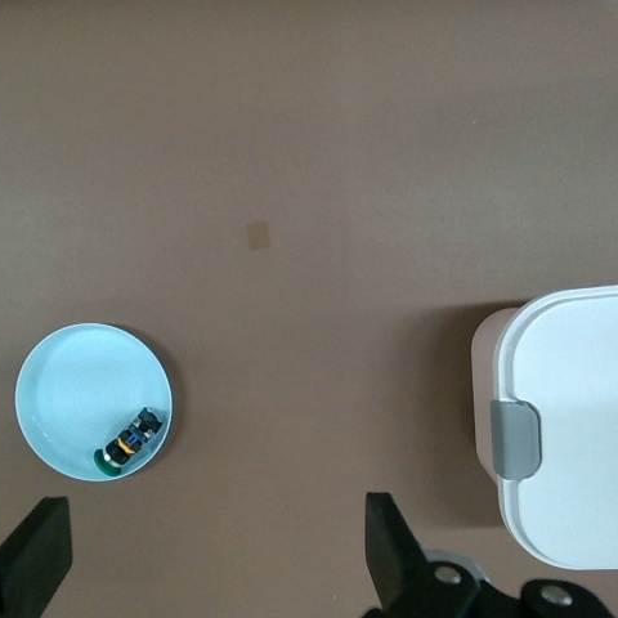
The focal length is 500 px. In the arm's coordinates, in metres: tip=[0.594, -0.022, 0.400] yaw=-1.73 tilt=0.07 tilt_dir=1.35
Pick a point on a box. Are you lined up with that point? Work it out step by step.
Box: at (582, 426)
Spot straight below the gripper: (270, 338)
Offset right in the image: about 0.259 m
Offset up in the image: about -0.055 m
Image right, in the arm's axes = (cos(yaw), sin(yaw)) = (cos(-1.73), sin(-1.73)) = (-0.159, -0.987)
Image up, in the arm's axes = (-sin(yaw), cos(yaw)) = (0.987, -0.159)
Move = offset right * image right + offset up * image up = 0.259 * (-0.159, -0.987) + (-0.055) * (0.987, -0.159) = (-0.095, -0.247) m
Target = tip + move = (0.594, -0.022) + (-0.095, -0.247) = (0.499, -0.269) m
Distance to move = sqrt((-0.095)^2 + (-0.247)^2) = 0.265 m
Lined up (within 0.02 m)? 0.265 >= 0.02, so no
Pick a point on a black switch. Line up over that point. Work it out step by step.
Black switch: at (130, 439)
Spot straight below the gripper: (270, 338)
Offset right in the image: about -0.155 m
Offset up in the image: about -0.105 m
Image right, in the arm's axes = (cos(yaw), sin(yaw)) = (cos(-1.73), sin(-1.73)) = (-0.159, -0.987)
Image up, in the arm's axes = (-sin(yaw), cos(yaw)) = (0.987, -0.159)
Move = offset right * image right + offset up * image up = -0.155 * (-0.159, -0.987) + (-0.105) * (0.987, -0.159) = (-0.079, 0.170) m
Target = tip + move = (0.594, -0.022) + (-0.079, 0.170) = (0.515, 0.148) m
Distance to move = sqrt((-0.079)^2 + 0.170^2) = 0.187 m
Lined up to begin with (within 0.02 m)? 0.187 >= 0.02, so no
